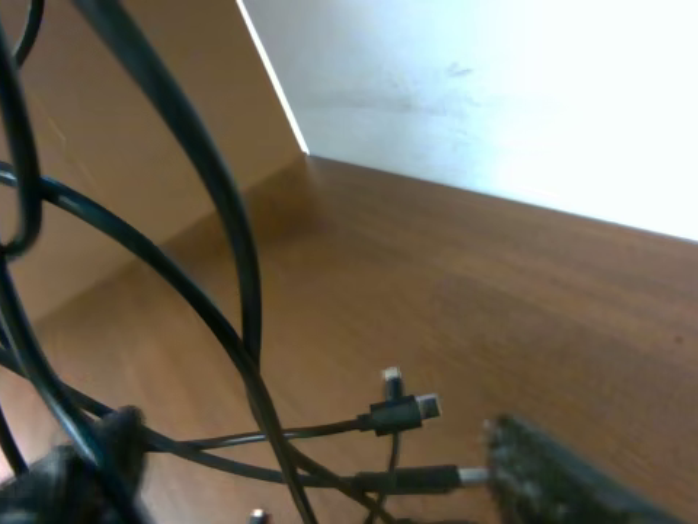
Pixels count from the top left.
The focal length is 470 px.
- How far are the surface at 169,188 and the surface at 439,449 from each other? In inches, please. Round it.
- 30 in
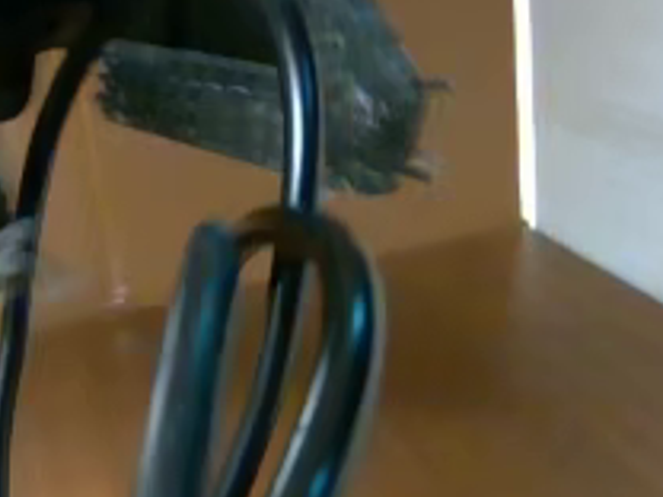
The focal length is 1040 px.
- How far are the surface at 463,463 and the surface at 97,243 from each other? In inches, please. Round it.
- 18 in
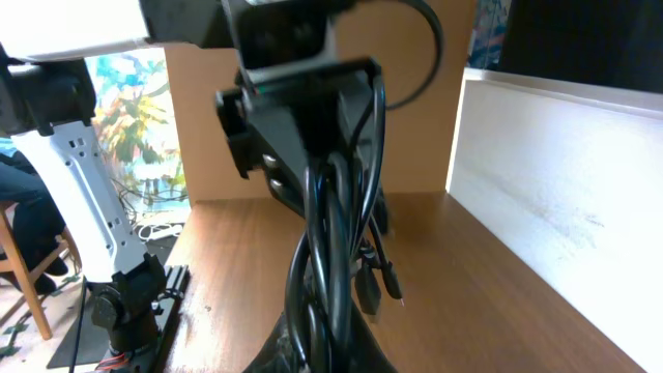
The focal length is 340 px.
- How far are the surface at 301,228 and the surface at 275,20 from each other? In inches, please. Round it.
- 30 in
